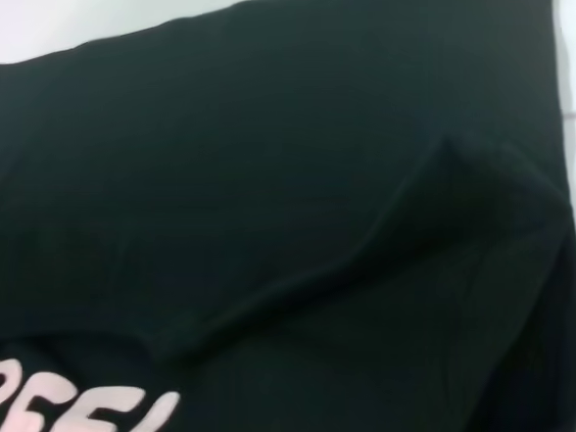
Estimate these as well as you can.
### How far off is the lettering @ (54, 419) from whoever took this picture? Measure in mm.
312 mm

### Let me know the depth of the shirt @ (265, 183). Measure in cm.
37.1 cm

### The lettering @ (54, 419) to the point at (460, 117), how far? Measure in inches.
10.5 in

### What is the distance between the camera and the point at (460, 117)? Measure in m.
0.349 m

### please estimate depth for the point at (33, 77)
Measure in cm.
58.5 cm

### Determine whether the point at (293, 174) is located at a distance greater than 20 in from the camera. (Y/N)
N

